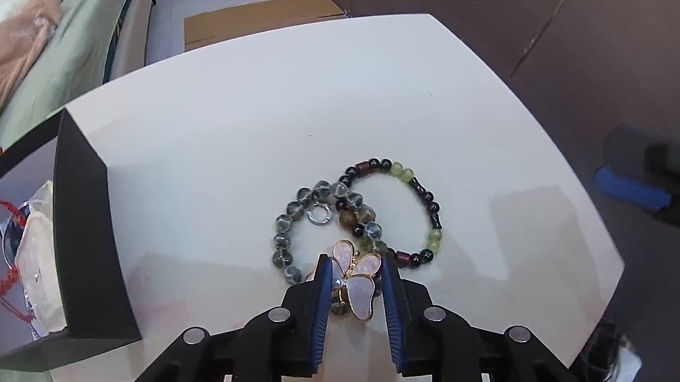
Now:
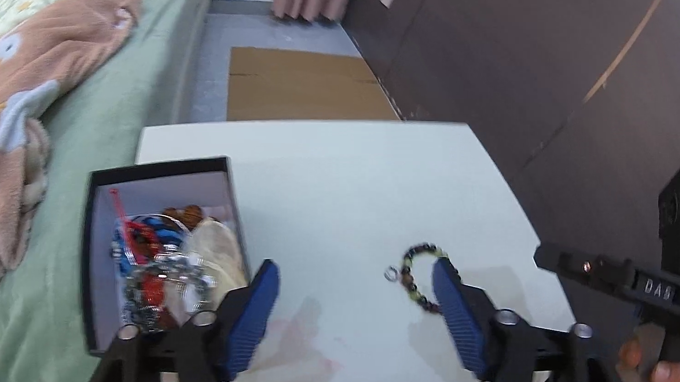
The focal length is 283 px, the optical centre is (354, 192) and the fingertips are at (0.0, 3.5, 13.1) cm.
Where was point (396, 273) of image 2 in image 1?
[327, 212]
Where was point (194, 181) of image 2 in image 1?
[46, 154]
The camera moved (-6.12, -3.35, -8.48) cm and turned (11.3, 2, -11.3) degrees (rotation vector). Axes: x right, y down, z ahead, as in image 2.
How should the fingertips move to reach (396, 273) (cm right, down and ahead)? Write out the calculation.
Same point in image 1: (327, 212)
Lens distortion: small
Without the rotation = (327, 212) rotated by (-11.3, -2, 11.3) degrees = (307, 262)
Parallax in x = 307 - 396 = -89 px
Pixels from centre = 307 - 354 = -47 px
Depth = (focal length * move right - pixels from centre * move ahead) / parallax = (283 * (-6.12) - (-47) * (-8.48)) / (-89) = (-1731.96 - 398.56) / (-89) = -2130.52 / (-89) = 23.9 cm
Right of the camera: about 3.7 cm
Down from the camera: about 7.2 cm
From the fingertips = (right, down, depth) - fingertips = (3.7, 7.2, 23.9) - (0.0, 3.5, 13.1) = (3.7, 3.7, 10.8) cm
If I closed now, would that point be between the fingertips? no
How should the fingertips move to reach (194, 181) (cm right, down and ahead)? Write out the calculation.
Same point in image 1: (46, 154)
Lens distortion: too large to triangulate
Depth: about 17.2 cm
Right of the camera: about -11.0 cm
Down from the camera: about -0.7 cm
From the fingertips = (right, down, depth) - fingertips = (-11.0, -0.7, 17.2) - (0.0, 3.5, 13.1) = (-11.0, -4.2, 4.1) cm
If I closed now, would that point be between the fingertips? no
